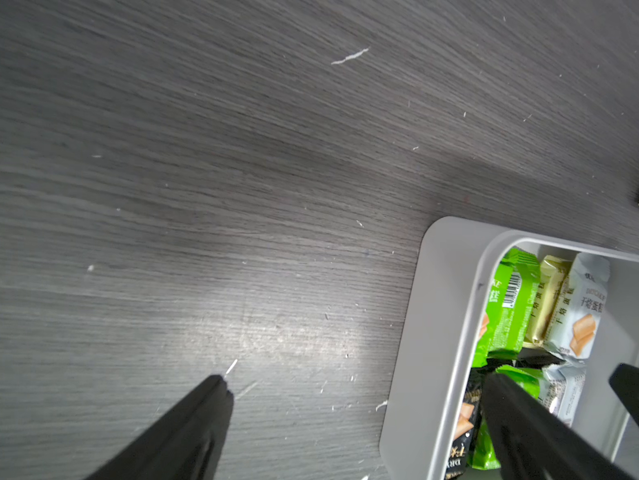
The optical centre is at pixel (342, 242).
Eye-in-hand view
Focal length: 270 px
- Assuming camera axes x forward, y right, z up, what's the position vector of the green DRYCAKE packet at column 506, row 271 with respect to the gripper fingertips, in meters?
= (0.079, 0.101, 0.031)
